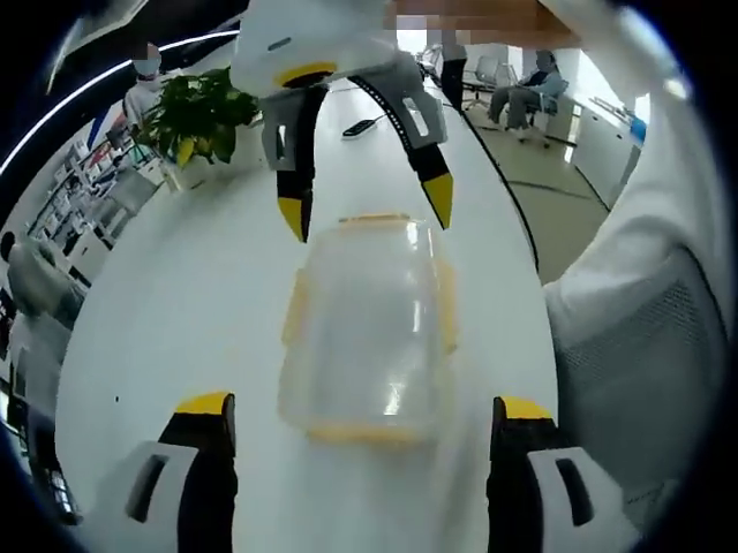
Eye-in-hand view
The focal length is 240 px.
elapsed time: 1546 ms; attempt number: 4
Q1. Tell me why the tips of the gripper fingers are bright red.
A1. They aren't red; the gripper fingertips are yellow.

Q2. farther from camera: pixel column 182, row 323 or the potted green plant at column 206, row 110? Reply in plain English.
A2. I'd go with the potted green plant at column 206, row 110.

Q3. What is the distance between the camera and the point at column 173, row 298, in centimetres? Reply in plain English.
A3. Estimated at 30.7 cm.

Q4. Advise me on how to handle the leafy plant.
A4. Hold it by its pot rather than its leaves, and keep it upright.

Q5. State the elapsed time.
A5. 1546 ms

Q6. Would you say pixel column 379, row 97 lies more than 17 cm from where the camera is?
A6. No

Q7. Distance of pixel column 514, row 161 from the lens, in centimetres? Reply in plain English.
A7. The depth is 167.3 cm.

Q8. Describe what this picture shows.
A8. A fisheye view of grippers with yellow tips around a clear plastic container on a white table, with a leafy plant and several people in an office-like room behind.

